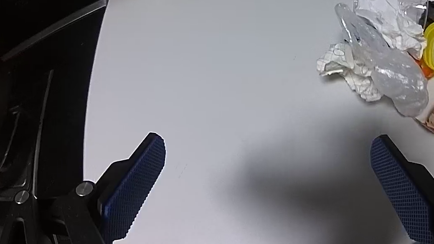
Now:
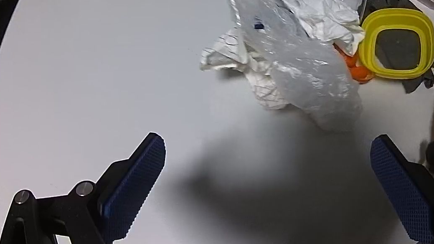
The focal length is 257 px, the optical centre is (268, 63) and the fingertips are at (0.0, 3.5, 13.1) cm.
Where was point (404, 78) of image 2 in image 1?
out of view
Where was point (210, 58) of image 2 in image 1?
[327, 66]
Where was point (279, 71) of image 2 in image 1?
[379, 73]
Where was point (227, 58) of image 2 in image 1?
[338, 65]
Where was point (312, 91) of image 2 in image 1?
[401, 85]
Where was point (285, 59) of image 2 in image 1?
[382, 64]
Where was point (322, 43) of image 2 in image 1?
[401, 51]
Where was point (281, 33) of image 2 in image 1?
[372, 45]
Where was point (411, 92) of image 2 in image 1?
out of view
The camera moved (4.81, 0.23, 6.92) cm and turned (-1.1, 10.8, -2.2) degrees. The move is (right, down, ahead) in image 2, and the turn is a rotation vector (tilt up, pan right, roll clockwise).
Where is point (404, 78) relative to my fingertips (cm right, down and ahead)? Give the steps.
In image 1: out of view, so can't triangulate
Depth by eye: about 20.5 cm
Right of the camera: about 12.1 cm
Down from the camera: about 1.3 cm
From the fingertips = (right, down, depth) - fingertips = (12.1, 1.3, 20.5) - (0.0, 3.5, 13.1) = (12.1, -2.2, 7.4) cm
Between the fingers? no
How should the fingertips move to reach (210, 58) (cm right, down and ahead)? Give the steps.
In image 1: (327, 66)
Lens distortion: small
Without the rotation = (327, 66) rotated by (1.1, -10.8, 2.2) degrees = (278, 62)
Disparity in x = 278 - 210 = 68 px
Pixels from centre = 278 - 268 = 10 px
Depth = (focal length * move right - pixels from centre * move ahead) / disparity = (257 * 4.81 - 10 * 6.92) / 68 = (1236.17 - 69.2) / 68 = 1166.97 / 68 = 17.2 cm
Right of the camera = (x - centre x) * depth / focal length = (210 - 268) * 17.2 / 257 = -3.9 cm
Down from the camera = (y - centre y) * depth / focal length = (58 - 63) * 17.2 / 257 = -0.3 cm
From the fingertips = (right, down, depth) - fingertips = (-3.9, -0.3, 17.2) - (0.0, 3.5, 13.1) = (-3.9, -3.8, 4.1) cm
Between the fingers? no
